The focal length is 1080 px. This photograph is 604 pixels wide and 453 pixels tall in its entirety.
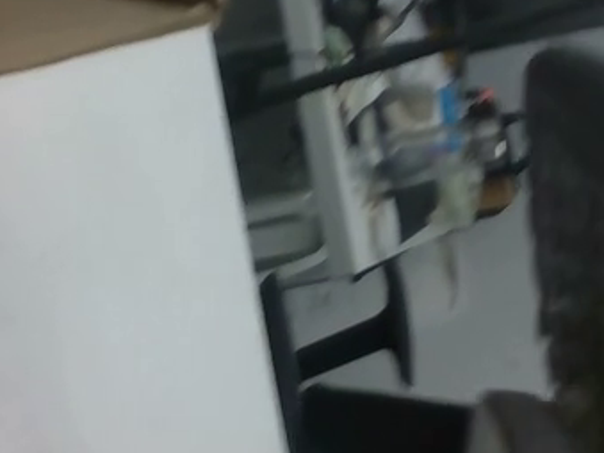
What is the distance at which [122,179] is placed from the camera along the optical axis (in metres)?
0.614

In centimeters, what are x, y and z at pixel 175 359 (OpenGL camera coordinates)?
(-7.6, -8.0, -64.3)

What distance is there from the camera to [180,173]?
714 millimetres

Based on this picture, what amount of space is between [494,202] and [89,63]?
179.2 cm

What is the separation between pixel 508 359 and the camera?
276.0 cm

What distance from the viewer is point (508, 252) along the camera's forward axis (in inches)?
106.97

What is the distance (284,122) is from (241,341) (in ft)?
3.549

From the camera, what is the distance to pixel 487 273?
274.0 centimetres

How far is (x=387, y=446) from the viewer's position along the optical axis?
168.7 centimetres

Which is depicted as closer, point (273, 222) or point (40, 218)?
point (40, 218)

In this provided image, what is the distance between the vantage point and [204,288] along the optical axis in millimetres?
717

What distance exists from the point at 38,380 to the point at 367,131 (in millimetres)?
998

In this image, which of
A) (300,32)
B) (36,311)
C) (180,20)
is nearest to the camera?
(180,20)

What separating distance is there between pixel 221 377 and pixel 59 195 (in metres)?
0.231

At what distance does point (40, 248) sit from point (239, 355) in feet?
0.941

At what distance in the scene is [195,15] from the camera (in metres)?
0.379

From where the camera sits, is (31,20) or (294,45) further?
(294,45)

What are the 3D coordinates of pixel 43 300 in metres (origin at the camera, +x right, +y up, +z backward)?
(-0.120, -0.034, -0.495)

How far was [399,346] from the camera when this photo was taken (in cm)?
176.5

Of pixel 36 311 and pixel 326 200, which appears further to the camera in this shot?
pixel 326 200

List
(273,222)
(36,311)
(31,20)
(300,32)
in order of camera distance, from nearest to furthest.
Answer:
(31,20) → (36,311) → (300,32) → (273,222)

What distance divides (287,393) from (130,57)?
0.779 metres

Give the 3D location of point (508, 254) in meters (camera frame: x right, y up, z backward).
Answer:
(0.506, -0.069, -2.718)
